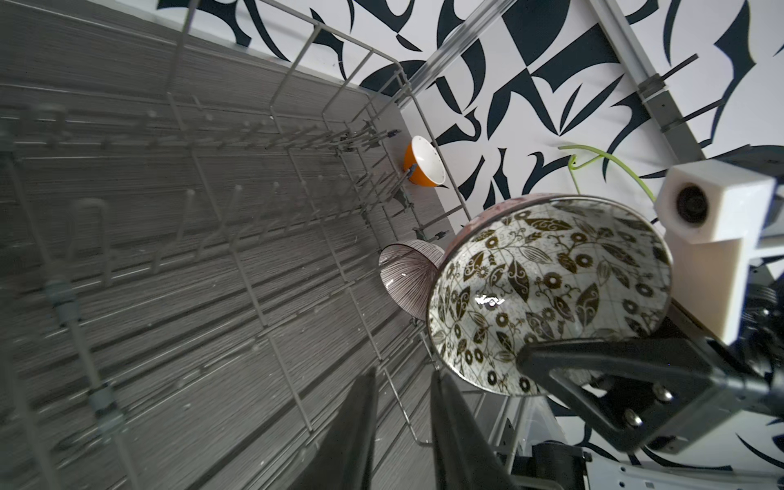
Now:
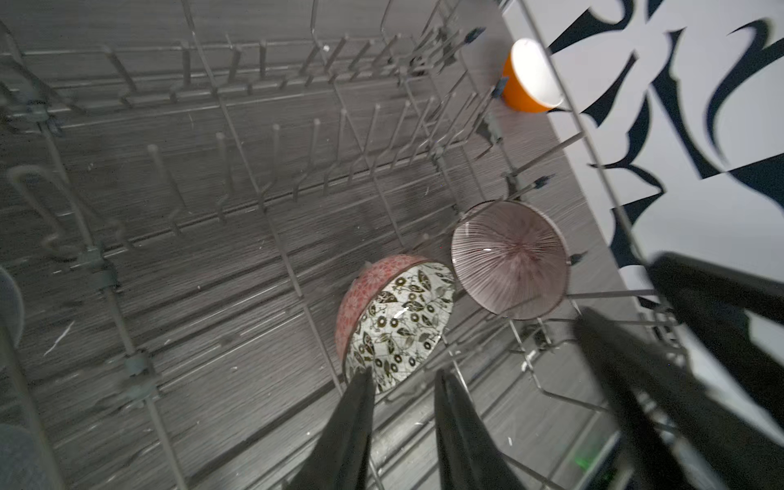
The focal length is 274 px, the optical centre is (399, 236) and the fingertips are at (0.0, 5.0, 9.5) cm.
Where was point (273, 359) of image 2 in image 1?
[227, 392]
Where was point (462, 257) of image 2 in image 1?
[393, 280]
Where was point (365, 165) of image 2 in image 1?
[319, 215]
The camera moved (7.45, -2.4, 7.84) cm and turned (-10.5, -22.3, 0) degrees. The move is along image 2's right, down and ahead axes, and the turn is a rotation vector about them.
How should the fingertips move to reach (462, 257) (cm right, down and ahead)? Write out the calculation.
Match in image 1: (393, 280)
Lens distortion: small
Without the rotation = (393, 280) rotated by (10.5, 22.3, 0) degrees = (504, 230)
Disparity in x = 504 - 462 = 42 px
Pixels from centre = 504 - 399 = 105 px
Depth = (focal length * move right - pixels from centre * move ahead) / disparity = (274 * 7.45 - 105 * 7.84) / 42 = (2041.3 - 823.2) / 42 = 1218.1 / 42 = 29.0 cm
Right of the camera = (x - centre x) * depth / focal length = (462 - 399) * 29.0 / 274 = 6.7 cm
Down from the camera = (y - centre y) * depth / focal length = (257 - 236) * 29.0 / 274 = 2.2 cm
From the fingertips = (right, down, depth) - fingertips = (6.7, 2.2, 29.0) - (0.0, 5.0, 9.5) = (6.7, -2.8, 19.5) cm
Between the fingers? no
